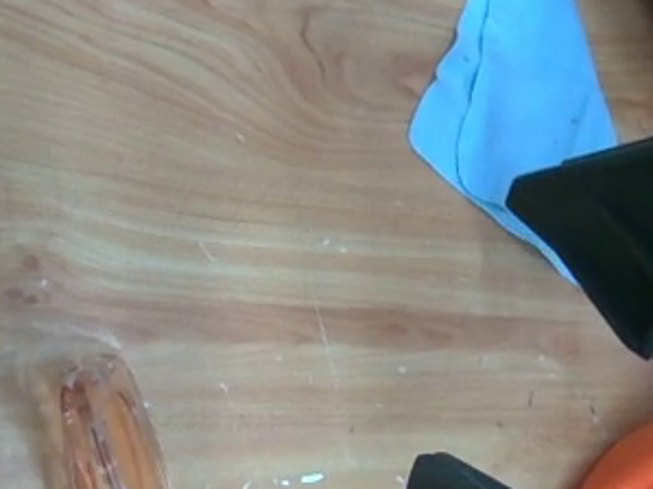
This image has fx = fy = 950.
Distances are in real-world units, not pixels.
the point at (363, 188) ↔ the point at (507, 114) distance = 7.5 cm
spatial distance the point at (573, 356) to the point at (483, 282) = 5.6 cm
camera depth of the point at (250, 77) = 33.1 cm
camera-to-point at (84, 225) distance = 29.2 cm
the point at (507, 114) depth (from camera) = 39.4 cm
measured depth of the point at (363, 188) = 35.4 cm
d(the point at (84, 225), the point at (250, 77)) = 8.0 cm
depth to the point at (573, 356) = 40.7 cm
